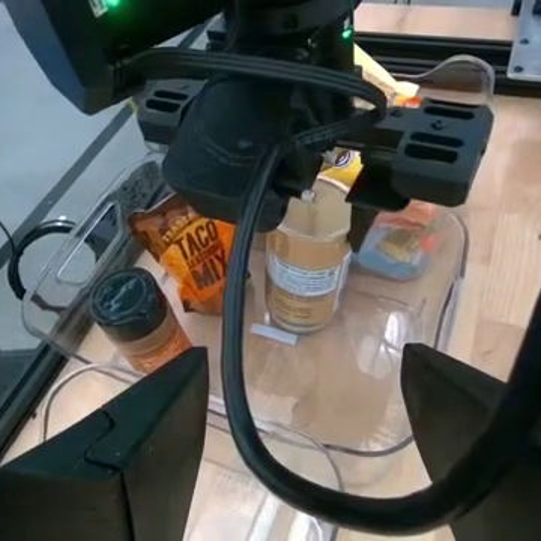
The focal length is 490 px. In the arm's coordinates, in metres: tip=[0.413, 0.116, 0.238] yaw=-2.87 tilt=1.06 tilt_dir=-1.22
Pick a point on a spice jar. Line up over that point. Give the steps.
Spice jar: at (310, 271)
Going straight down, the gripper lands: below the picture
Error right in the picture ≈ 0.005 m
Error up in the picture ≈ 0.143 m
Picture right, in the arm's axes = (cos(yaw), sin(yaw)) = (cos(-2.87), sin(-2.87)) = (-0.963, -0.268)
Picture up, in the arm's axes = (-sin(yaw), cos(yaw)) = (0.268, -0.963)
Move = error right × picture right + error up × picture up = 0.005 × (-0.963, -0.268) + 0.143 × (0.268, -0.963) = (0.034, -0.139) m
Target = tip + move = (0.413, 0.116) + (0.034, -0.139) = (0.447, -0.023) m
Length of the move = √(0.034² + (-0.139)²) = 0.143 m
Lined up before the move (within 0.02 m)? 0.143 ≥ 0.02, so no
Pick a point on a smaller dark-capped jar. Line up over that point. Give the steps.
Smaller dark-capped jar: at (129, 313)
Going straight down, the gripper lands: below the picture
Error right in the picture ≈ -0.105 m
Error up in the picture ≈ 0.116 m
Picture right, in the arm's axes = (cos(yaw), sin(yaw)) = (cos(-2.87), sin(-2.87)) = (-0.963, -0.268)
Picture up, in the arm's axes = (-sin(yaw), cos(yaw)) = (0.268, -0.963)
Move = error right × picture right + error up × picture up = -0.105 × (-0.963, -0.268) + 0.116 × (0.268, -0.963) = (0.132, -0.084) m
Target = tip + move = (0.413, 0.116) + (0.132, -0.084) = (0.545, 0.032) m
Length of the move = √(0.132² + (-0.084)²) = 0.156 m
Lined up before the move (within 0.02 m)? 0.156 ≥ 0.02, so no
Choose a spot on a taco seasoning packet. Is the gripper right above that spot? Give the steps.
Taco seasoning packet: at (193, 257)
Going straight down, the gripper lands: below the picture
Error right in the picture ≈ -0.079 m
Error up in the picture ≈ 0.185 m
Picture right, in the arm's axes = (cos(yaw), sin(yaw)) = (cos(-2.87), sin(-2.87)) = (-0.963, -0.268)
Picture up, in the arm's axes = (-sin(yaw), cos(yaw)) = (0.268, -0.963)
Move = error right × picture right + error up × picture up = -0.079 × (-0.963, -0.268) + 0.185 × (0.268, -0.963) = (0.126, -0.157) m
Target = tip + move = (0.413, 0.116) + (0.126, -0.157) = (0.539, -0.041) m
Length of the move = √(0.126² + (-0.157)²) = 0.201 m
Lined up (within 0.02 m)? 0.201 ≥ 0.02, so no
